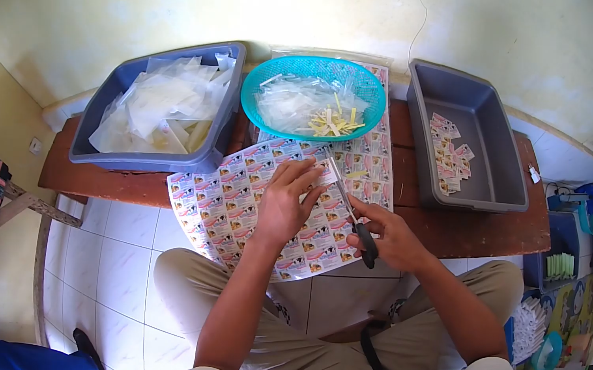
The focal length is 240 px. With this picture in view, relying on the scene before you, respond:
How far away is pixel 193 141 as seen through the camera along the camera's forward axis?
19.46 inches

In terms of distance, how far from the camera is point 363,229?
0.347 meters

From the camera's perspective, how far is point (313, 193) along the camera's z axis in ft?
1.327

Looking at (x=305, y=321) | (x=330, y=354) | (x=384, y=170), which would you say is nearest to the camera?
(x=330, y=354)

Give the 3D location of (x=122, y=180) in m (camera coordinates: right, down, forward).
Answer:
(-0.501, -0.020, 0.569)

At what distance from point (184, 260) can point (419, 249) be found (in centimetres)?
37.7

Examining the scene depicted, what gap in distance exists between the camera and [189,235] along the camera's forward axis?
1.766ft

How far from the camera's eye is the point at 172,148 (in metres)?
0.485

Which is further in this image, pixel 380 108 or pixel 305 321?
pixel 305 321

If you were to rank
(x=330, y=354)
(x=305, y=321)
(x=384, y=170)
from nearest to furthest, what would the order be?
(x=330, y=354) < (x=384, y=170) < (x=305, y=321)

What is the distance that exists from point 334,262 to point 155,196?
46.0 centimetres

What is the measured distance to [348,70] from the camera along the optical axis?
0.566 meters

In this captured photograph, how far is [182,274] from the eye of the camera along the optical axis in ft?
1.129

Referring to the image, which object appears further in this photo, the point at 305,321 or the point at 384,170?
the point at 305,321

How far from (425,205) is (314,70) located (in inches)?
17.14

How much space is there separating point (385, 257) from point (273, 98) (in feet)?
1.330

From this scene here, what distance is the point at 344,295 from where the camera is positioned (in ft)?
2.416

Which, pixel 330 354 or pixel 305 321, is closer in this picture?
pixel 330 354

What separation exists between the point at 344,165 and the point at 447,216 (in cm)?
28.6

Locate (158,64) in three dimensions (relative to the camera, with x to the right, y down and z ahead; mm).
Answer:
(-400, -357, 556)

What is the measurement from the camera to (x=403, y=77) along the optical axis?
0.602m

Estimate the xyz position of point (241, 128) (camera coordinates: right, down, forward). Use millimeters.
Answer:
(-142, -146, 605)

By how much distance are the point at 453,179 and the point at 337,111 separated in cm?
34.0
